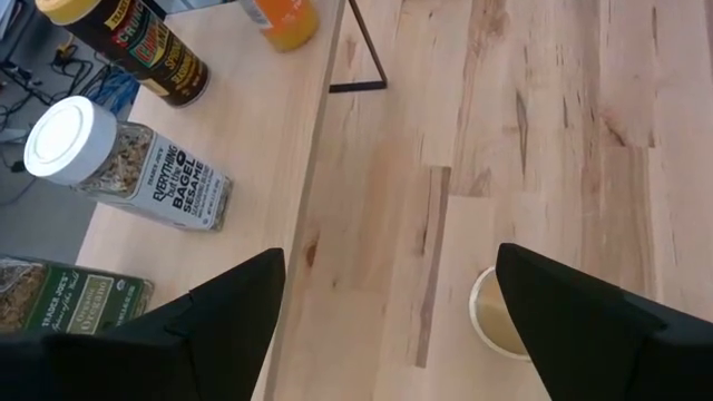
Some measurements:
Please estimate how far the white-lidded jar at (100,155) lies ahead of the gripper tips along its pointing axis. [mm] 74
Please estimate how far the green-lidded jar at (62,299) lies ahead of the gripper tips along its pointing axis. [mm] 75
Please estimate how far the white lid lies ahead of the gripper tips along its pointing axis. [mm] 74
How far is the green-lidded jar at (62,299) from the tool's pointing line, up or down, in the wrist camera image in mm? down: 64
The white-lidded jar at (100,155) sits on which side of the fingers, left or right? left
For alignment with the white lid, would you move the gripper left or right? left
